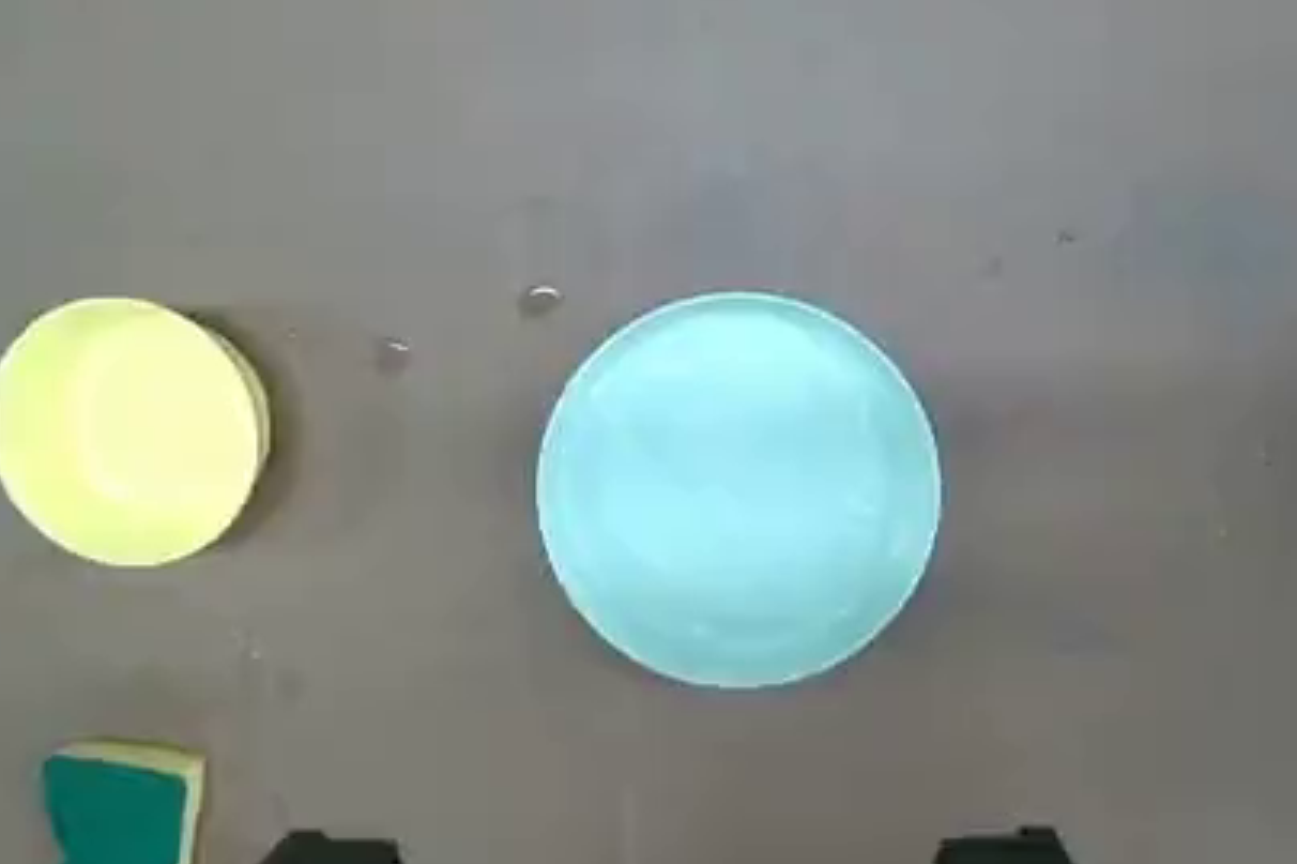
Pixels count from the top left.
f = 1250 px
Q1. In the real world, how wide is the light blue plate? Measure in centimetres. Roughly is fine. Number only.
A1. 18

